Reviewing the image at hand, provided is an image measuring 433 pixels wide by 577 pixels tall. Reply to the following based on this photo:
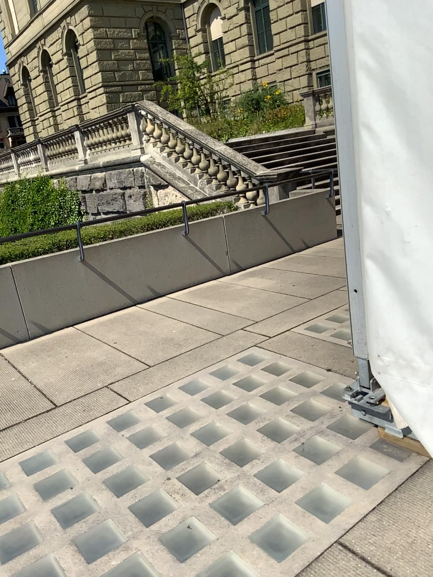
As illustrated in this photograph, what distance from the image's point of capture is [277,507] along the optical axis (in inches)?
81.3

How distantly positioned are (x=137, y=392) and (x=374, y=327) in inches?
67.7

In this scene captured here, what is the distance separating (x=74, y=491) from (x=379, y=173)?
2.07 metres

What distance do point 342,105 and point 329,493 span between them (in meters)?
1.70

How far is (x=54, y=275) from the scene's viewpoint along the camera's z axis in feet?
16.1

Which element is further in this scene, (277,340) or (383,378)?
(277,340)

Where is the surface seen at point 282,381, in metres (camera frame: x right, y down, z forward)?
(0.44, 0.65, 3.14)

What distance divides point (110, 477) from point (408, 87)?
7.30 ft

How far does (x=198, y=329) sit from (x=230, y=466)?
2056mm

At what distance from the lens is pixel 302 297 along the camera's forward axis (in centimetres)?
479

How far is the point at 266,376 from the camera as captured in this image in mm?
3234

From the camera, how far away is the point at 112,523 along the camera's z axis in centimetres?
211

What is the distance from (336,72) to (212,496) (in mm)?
1964

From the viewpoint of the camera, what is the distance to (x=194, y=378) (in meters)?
3.36

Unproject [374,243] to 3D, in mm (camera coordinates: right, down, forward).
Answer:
(720, -176, 2170)

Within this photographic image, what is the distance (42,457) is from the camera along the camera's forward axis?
8.74 feet

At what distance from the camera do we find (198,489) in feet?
7.38

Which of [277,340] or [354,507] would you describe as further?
[277,340]

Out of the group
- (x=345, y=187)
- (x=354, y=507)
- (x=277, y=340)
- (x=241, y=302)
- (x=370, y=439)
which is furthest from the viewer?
(x=241, y=302)

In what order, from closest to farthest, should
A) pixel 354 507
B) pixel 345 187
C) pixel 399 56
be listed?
1. pixel 399 56
2. pixel 354 507
3. pixel 345 187

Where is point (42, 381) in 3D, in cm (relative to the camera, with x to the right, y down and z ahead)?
(-133, 76, 370)

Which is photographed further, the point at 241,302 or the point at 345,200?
the point at 241,302

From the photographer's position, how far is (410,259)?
6.67 ft
